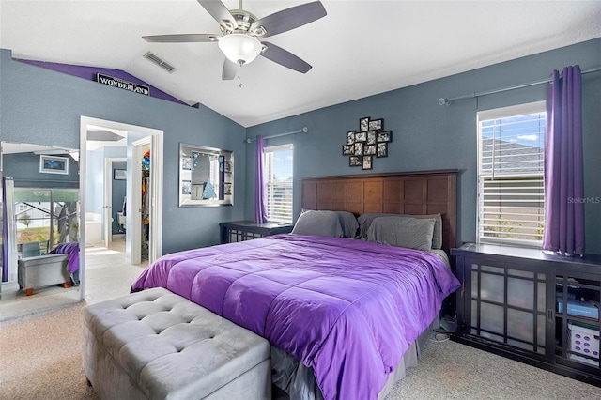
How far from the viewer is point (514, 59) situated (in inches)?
107

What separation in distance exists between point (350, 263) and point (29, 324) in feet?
10.6

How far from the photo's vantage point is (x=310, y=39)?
9.20ft

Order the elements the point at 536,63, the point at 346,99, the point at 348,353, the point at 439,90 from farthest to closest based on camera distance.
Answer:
the point at 346,99 > the point at 439,90 > the point at 536,63 > the point at 348,353

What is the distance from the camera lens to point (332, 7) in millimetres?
2389

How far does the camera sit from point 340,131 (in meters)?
4.05

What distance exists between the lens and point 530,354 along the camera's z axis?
2195 mm

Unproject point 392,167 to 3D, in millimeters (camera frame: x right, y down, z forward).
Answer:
(1156, -409, 3533)

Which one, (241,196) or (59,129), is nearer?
(59,129)

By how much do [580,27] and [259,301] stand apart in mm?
3288

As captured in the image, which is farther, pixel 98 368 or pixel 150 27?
pixel 150 27

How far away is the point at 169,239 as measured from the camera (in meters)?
4.36

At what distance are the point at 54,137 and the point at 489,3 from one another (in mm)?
4505

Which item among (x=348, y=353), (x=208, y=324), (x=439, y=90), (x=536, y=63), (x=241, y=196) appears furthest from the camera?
(x=241, y=196)

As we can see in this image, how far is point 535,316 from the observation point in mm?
2199

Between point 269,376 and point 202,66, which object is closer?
point 269,376

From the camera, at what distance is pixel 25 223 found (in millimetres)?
3129

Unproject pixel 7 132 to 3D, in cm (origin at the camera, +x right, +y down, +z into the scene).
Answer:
(-306, -70, 293)

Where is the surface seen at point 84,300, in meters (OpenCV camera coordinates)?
(-2.64, 1.23, 3.42)

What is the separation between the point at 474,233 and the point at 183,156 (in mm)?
4156

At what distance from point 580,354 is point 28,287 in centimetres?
525

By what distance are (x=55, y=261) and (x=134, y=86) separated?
2476 mm

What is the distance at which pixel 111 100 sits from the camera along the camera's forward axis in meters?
3.68
